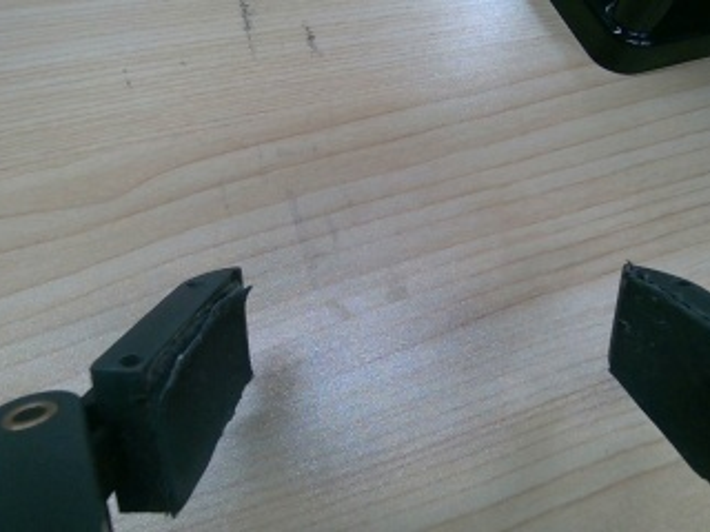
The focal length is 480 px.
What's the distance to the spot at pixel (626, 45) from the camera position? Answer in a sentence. The depth of the spot at pixel (626, 45) is 15.9 centimetres.
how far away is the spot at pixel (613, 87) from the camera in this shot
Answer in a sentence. The image puts the spot at pixel (613, 87) at a depth of 16.4 centimetres.
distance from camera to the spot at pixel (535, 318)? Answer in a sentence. Seen from the camera, the spot at pixel (535, 318) lies at a depth of 12.7 centimetres.
